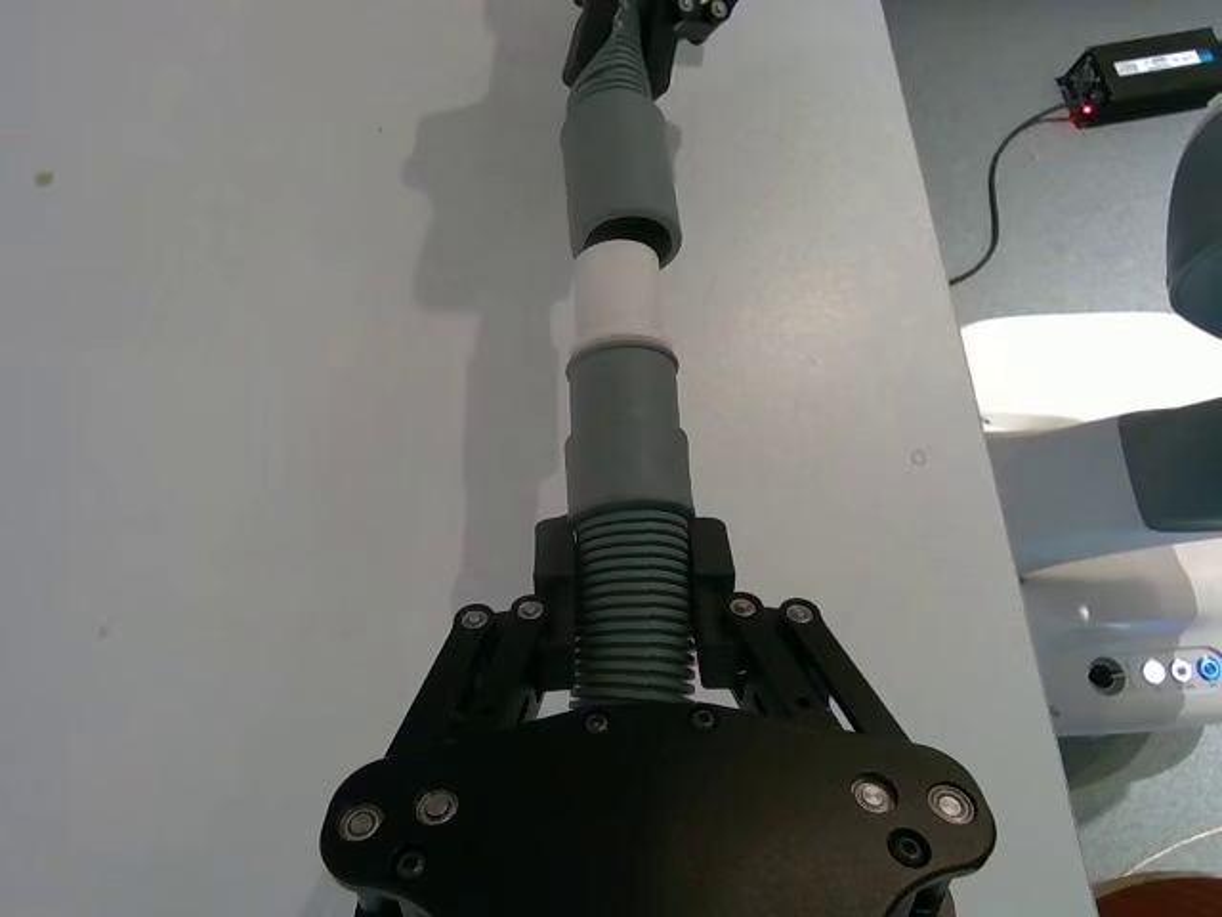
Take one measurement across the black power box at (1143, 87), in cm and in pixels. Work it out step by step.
True span ≈ 11.4 cm
Edges: (1135, 41), (1148, 114)
Apparent span = √((1148 − 1135)² + (114 − 41)²) = 74 px
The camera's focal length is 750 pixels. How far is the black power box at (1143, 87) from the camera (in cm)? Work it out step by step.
Depth = focal length × true span ÷ apparent span = 750 × 11.4 ÷ 74 = 115.5 cm
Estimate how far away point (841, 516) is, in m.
0.244
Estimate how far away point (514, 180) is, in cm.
28.2
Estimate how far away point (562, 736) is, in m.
0.112
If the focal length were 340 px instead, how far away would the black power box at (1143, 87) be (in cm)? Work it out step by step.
Depth = focal length × true span ÷ apparent span = 340 × 11.4 ÷ 74 = 52.4 cm
